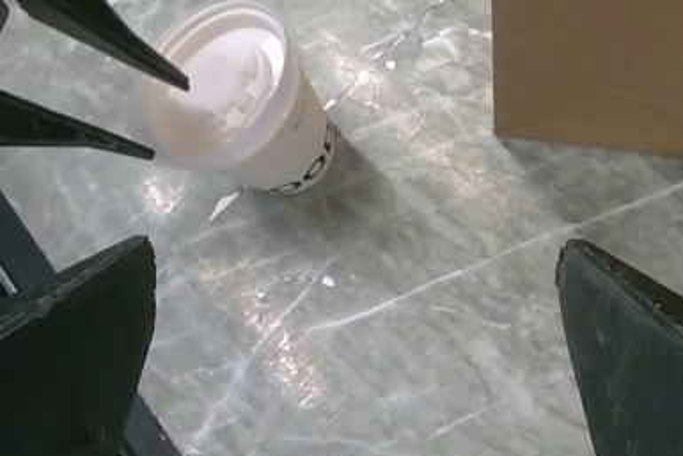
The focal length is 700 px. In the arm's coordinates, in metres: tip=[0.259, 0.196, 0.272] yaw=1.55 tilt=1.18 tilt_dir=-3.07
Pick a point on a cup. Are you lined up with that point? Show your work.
Cup: pixel (252, 125)
Where the gripper would land if lowered straight down: (482, 332)
Offset right in the image ~ -0.091 m
Offset up in the image ~ 0.088 m
Image right, in the arm's axes = (cos(yaw), sin(yaw)) = (cos(1.55), sin(1.55)) = (0.021, 1.000)
Image up, in the arm's axes = (-sin(yaw), cos(yaw)) = (-1.000, 0.021)
Move = offset right * image right + offset up * image up = -0.091 * (0.021, 1.000) + 0.088 * (-1.000, 0.021) = (-0.090, -0.089) m
Goal = tip + move = (0.259, 0.196) + (-0.090, -0.089) = (0.169, 0.107) m
Length of the move = sqrt((-0.090)**2 + (-0.089)**2) = 0.127 m
Lined up (within 0.02 m)? 0.127 >= 0.02, so no
